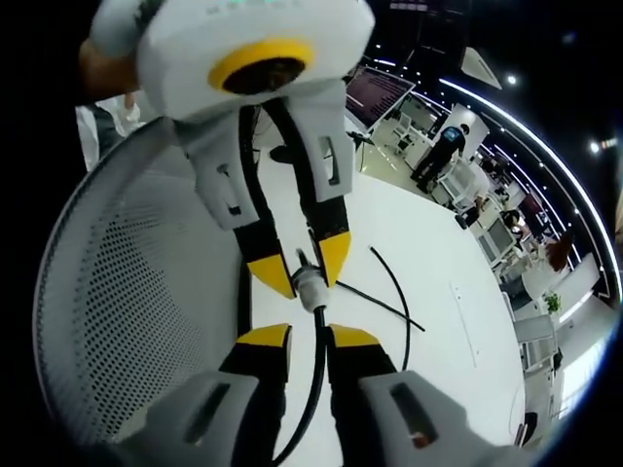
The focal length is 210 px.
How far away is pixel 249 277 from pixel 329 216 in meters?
0.247

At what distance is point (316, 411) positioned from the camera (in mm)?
208

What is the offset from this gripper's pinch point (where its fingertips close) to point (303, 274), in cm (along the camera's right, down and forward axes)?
(-0.9, -3.7, 0.3)

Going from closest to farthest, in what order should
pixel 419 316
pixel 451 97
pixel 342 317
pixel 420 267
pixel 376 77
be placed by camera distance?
pixel 342 317
pixel 419 316
pixel 420 267
pixel 376 77
pixel 451 97

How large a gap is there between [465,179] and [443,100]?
4462 millimetres

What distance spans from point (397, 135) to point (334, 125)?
529.0 cm

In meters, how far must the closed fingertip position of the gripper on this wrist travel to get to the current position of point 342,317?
0.223

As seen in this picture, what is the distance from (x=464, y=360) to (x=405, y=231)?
0.437 metres

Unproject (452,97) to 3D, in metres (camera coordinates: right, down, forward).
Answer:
(4.345, -4.241, 4.102)

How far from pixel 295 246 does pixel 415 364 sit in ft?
1.119

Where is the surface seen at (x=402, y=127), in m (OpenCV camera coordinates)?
(2.212, -2.600, 4.119)

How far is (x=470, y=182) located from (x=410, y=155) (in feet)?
7.768

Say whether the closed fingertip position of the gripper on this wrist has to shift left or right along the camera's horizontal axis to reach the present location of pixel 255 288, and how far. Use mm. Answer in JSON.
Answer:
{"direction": "left", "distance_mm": 90}

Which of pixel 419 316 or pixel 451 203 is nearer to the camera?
pixel 419 316

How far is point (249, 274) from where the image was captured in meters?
0.318

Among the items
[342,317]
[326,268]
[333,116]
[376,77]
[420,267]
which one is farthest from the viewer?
[376,77]

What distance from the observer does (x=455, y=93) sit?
3.953 meters

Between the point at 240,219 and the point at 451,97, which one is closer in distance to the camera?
the point at 240,219

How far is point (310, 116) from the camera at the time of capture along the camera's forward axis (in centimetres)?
7.9

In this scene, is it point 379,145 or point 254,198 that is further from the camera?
point 379,145

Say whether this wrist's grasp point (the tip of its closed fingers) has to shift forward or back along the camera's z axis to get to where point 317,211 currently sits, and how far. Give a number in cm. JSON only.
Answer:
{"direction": "back", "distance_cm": 2.0}

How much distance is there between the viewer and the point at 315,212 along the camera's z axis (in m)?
0.106

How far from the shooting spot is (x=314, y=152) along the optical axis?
8.9 cm

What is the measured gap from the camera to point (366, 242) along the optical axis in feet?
1.576

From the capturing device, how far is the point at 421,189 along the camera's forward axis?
3.454 meters

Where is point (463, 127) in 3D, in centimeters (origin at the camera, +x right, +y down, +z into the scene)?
(284.7, -200.4, 263.4)

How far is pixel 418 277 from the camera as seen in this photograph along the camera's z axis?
1.561 ft
